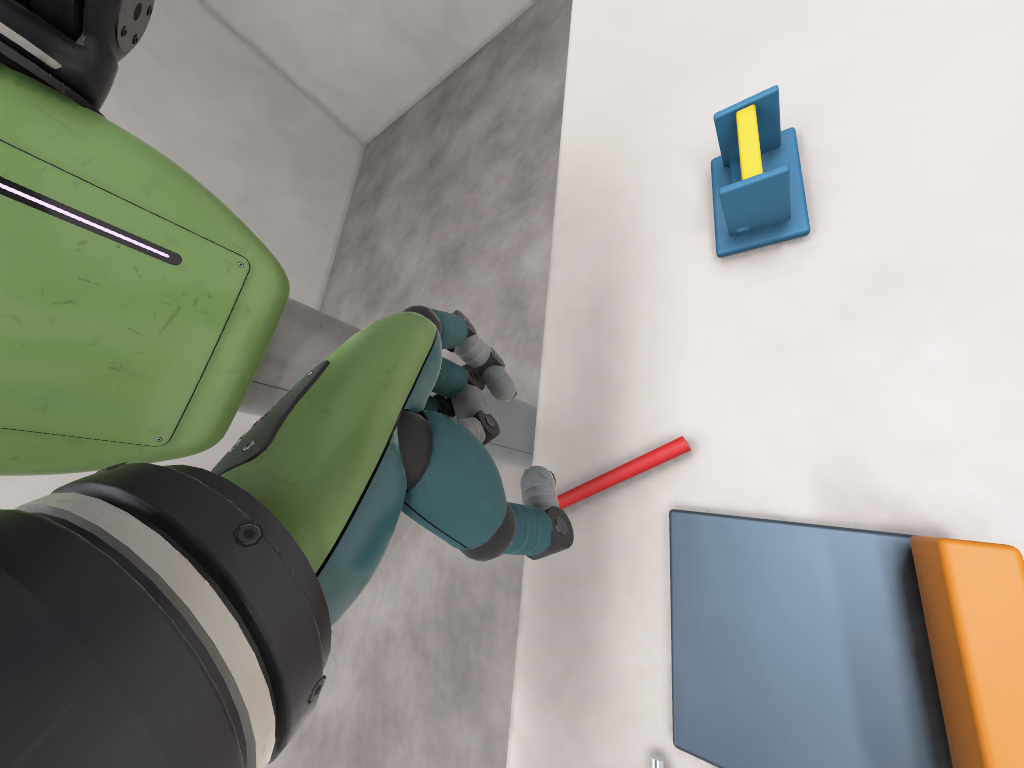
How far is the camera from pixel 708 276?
30.3cm

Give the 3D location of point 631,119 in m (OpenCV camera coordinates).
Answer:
(0.132, -0.292, 0.405)

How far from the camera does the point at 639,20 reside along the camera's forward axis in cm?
44.3

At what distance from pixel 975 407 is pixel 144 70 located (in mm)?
3755

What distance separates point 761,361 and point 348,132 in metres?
4.153

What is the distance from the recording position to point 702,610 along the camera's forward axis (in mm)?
235

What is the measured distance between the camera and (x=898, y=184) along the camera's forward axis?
0.245 meters

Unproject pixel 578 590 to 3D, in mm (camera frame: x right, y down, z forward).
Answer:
(53, 165, 293)

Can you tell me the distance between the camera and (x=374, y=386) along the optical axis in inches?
3.76

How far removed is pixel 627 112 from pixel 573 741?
58.7 centimetres

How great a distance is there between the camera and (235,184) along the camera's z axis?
2.573 meters

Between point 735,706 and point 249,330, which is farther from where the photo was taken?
point 249,330

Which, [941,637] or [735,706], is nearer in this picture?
[941,637]

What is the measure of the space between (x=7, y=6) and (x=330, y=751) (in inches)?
88.34

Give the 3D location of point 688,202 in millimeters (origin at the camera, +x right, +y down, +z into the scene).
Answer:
(161, -165, 334)

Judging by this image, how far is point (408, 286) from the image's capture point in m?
2.246

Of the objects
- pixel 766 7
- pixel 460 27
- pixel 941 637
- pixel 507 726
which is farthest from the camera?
pixel 460 27

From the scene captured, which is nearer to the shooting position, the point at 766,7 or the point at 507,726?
the point at 766,7

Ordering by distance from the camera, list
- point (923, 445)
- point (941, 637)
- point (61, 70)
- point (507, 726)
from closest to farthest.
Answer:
point (941, 637) < point (923, 445) < point (61, 70) < point (507, 726)

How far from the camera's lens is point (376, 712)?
144.8 cm

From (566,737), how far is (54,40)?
0.592 metres

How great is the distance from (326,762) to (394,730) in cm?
46.1

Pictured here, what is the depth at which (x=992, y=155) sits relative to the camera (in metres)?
0.222
